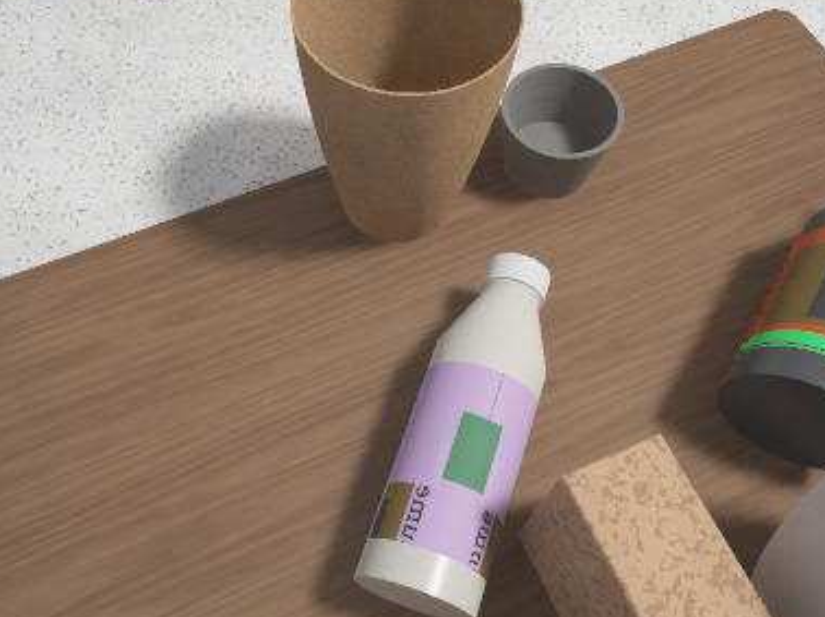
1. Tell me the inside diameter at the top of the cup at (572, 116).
54 millimetres
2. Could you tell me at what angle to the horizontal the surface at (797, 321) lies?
43°
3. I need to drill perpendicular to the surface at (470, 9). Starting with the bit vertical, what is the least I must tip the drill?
85°
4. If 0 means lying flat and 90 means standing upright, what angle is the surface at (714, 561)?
0°
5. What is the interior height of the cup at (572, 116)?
34 millimetres
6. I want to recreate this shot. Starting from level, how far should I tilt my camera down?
62°
